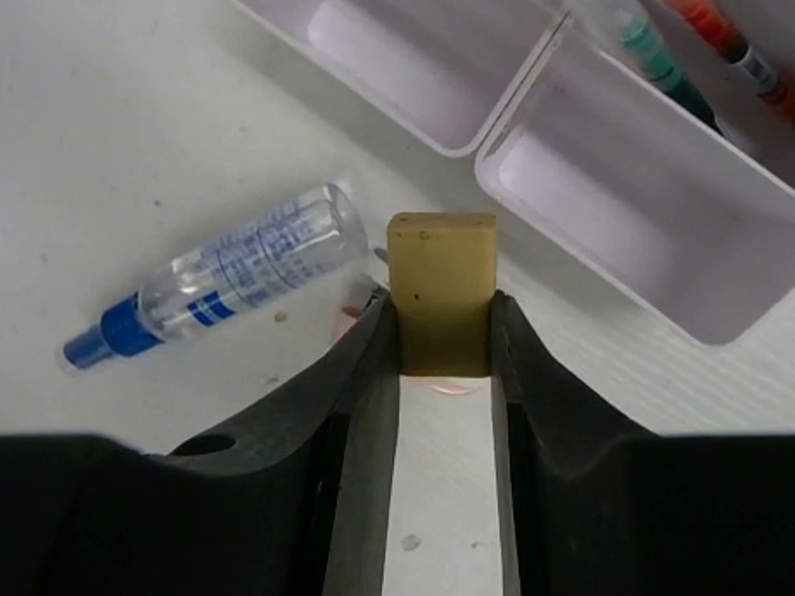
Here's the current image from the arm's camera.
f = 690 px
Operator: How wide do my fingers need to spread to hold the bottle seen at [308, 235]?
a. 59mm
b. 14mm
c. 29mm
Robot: c.
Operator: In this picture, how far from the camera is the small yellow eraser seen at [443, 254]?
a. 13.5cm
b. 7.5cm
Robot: a.
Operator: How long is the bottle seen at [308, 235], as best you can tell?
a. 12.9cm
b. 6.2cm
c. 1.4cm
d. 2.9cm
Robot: a.
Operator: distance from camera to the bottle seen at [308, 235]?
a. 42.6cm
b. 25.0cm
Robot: b.
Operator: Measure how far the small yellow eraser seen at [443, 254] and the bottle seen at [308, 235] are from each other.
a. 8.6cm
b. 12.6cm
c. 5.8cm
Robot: b.
